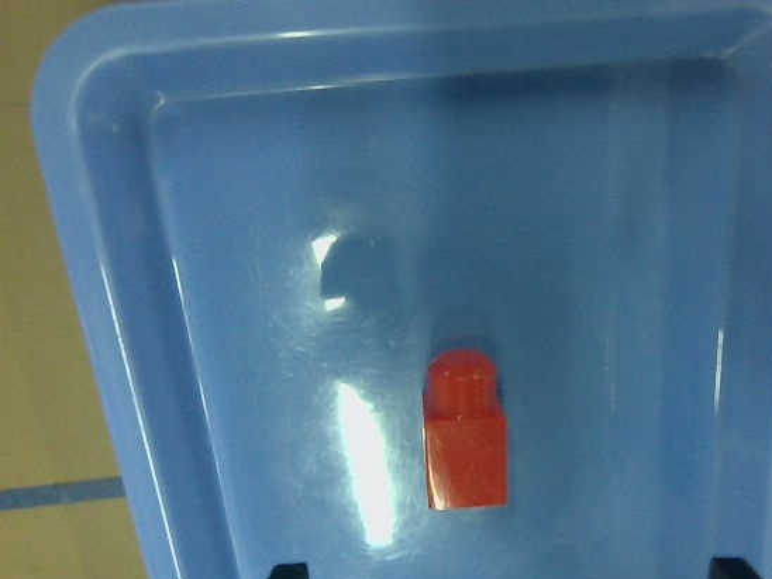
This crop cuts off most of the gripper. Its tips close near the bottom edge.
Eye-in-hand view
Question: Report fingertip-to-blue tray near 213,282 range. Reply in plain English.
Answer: Approximately 155 mm.

